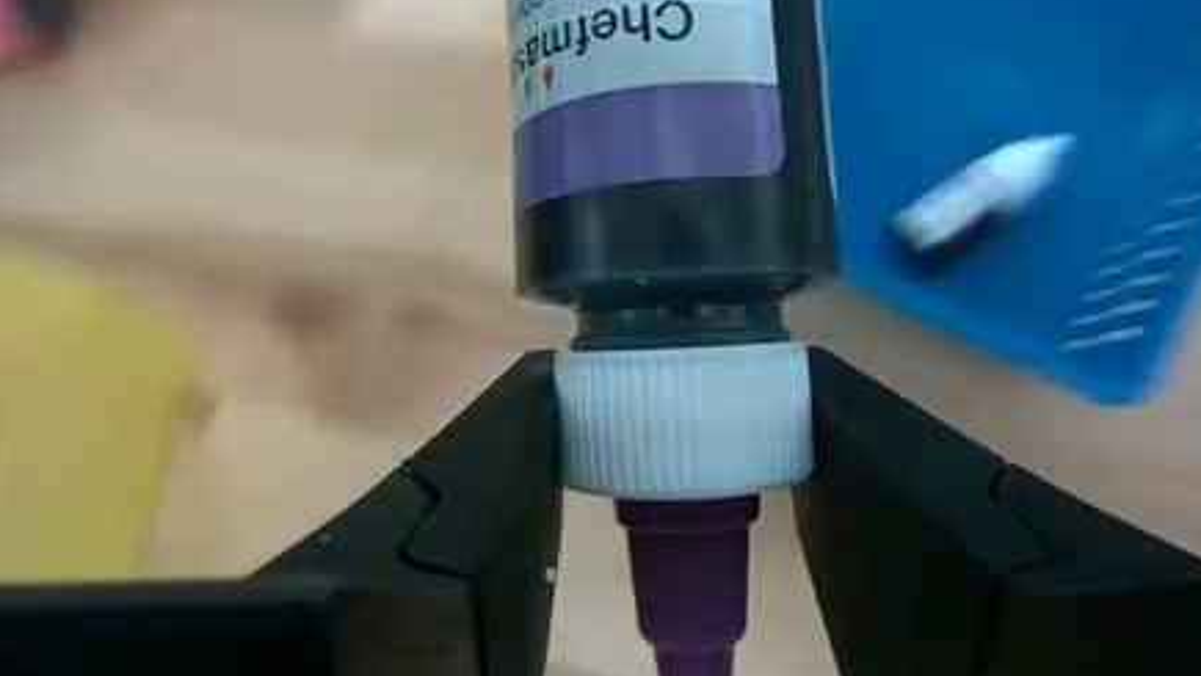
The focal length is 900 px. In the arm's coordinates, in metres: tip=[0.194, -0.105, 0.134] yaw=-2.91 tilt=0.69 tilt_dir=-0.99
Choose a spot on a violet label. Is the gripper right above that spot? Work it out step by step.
Violet label: at (655, 20)
Spot straight below the gripper: (691, 407)
Offset right in the picture ≈ 0.003 m
Offset up in the picture ≈ 0.035 m
Picture right, in the arm's axes = (cos(yaw), sin(yaw)) = (cos(-2.91), sin(-2.91)) = (-0.973, -0.230)
Picture up, in the arm's axes = (-sin(yaw), cos(yaw)) = (0.230, -0.973)
Move = offset right × picture right + offset up × picture up = 0.003 × (-0.973, -0.230) + 0.035 × (0.230, -0.973) = (0.005, -0.035) m
Target = tip + move = (0.194, -0.105) + (0.005, -0.035) = (0.199, -0.140) m
Distance to move = √(0.005² + (-0.035)²) = 0.035 m
Lined up (within 0.02 m)? 0.035 ≥ 0.02, so no
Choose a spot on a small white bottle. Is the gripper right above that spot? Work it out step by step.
Small white bottle: at (981, 194)
Spot straight below the gripper: (691, 407)
Offset right in the picture ≈ 0.056 m
Offset up in the picture ≈ 0.071 m
Picture right, in the arm's axes = (cos(yaw), sin(yaw)) = (cos(-2.91), sin(-2.91)) = (-0.973, -0.230)
Picture up, in the arm's axes = (-sin(yaw), cos(yaw)) = (0.230, -0.973)
Move = offset right × picture right + offset up × picture up = 0.056 × (-0.973, -0.230) + 0.071 × (0.230, -0.973) = (-0.038, -0.082) m
Target = tip + move = (0.194, -0.105) + (-0.038, -0.082) = (0.156, -0.187) m
Distance to move = √((-0.038)² + (-0.082)²) = 0.090 m
Lined up (within 0.02 m)? 0.090 ≥ 0.02, so no
